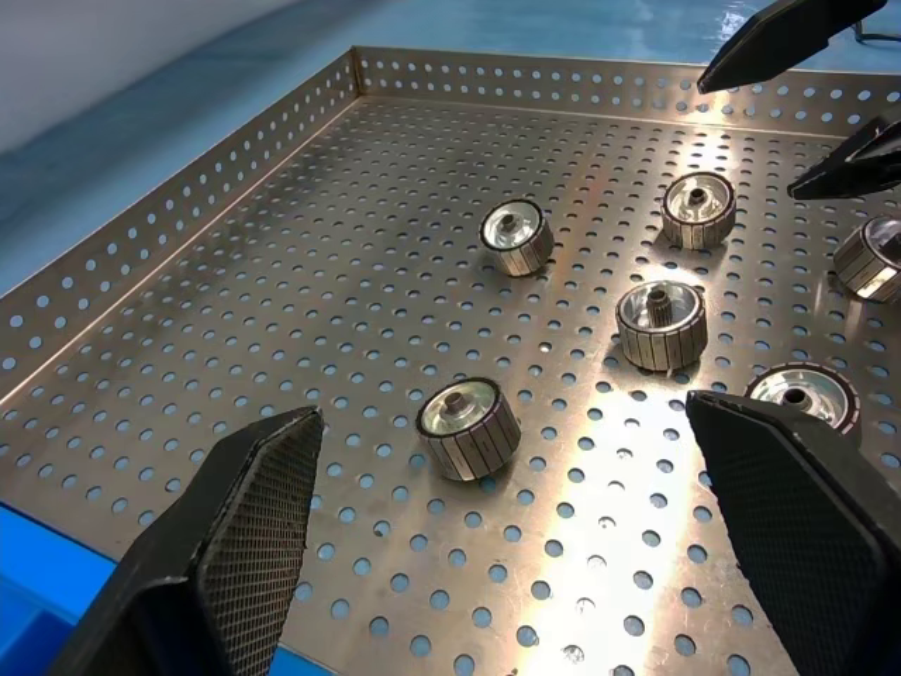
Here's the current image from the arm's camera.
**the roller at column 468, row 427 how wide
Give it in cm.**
3.6 cm

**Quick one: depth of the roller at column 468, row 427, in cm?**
20.9 cm

